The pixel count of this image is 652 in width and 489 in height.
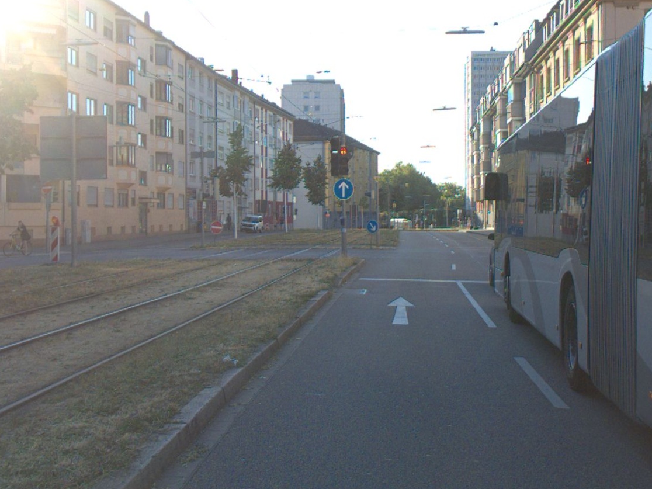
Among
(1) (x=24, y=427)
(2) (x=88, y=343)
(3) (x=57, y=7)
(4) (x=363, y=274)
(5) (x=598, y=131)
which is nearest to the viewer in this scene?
(1) (x=24, y=427)

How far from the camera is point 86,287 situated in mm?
21304

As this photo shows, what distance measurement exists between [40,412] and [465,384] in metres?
3.82

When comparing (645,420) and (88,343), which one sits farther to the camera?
(88,343)

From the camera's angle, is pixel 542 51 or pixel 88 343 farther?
pixel 542 51

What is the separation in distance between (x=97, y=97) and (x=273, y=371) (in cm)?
5659

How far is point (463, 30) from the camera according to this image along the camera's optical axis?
37.4 m

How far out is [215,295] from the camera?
18491 mm

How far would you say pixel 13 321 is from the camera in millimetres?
14107

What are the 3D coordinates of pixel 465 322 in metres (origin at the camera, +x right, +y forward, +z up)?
(2.10, 14.16, -1.12)

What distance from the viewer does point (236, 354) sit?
9295 millimetres

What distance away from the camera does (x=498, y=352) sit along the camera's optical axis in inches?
434

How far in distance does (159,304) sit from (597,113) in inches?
411

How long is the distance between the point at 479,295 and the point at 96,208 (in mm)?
47604

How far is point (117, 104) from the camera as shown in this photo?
2636 inches

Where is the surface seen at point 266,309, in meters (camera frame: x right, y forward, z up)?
(-0.91, 14.55, -0.95)

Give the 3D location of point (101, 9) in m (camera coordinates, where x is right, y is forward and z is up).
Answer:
(-15.18, 63.70, 15.19)

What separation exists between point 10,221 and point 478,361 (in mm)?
46892

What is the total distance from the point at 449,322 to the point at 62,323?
5630mm

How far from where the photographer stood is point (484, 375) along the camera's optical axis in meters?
9.46

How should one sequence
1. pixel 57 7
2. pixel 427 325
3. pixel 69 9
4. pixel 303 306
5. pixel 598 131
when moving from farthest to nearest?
pixel 69 9, pixel 57 7, pixel 303 306, pixel 427 325, pixel 598 131

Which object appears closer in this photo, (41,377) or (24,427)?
(24,427)

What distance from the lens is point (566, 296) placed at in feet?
30.2
